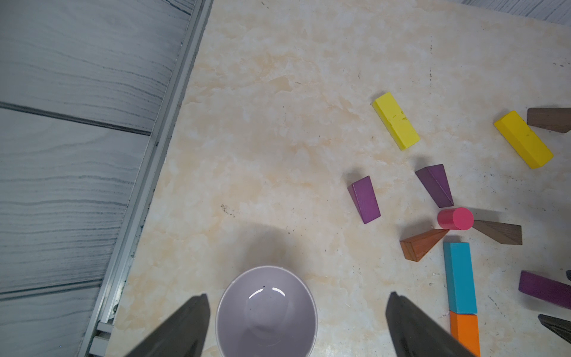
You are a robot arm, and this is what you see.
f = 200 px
If I drew a straight line from point (446, 11) to point (509, 78), how long would it be, in centimeters? A rough figure will do. Digits only. 16
If I drew a straight line from point (63, 262) to point (69, 169), how long would it be, in centimeters? A rough figure will do. Digits only. 12
If I drew a straight line from point (384, 308) to point (199, 106), how long would it be, in centimeters? A rough figure will do. Digits only. 40
How far off is point (63, 262) from whoever took this picture, in centimeters? A rough figure will do. Digits only. 27
Estimate the distance between the camera and point (442, 241). Give it in centimeters. A rough figure will do. Digits only. 30
Can you tell how much farther the camera is from point (446, 11) than from point (384, 308), in centimeters? A rough figure will do. Digits only. 8
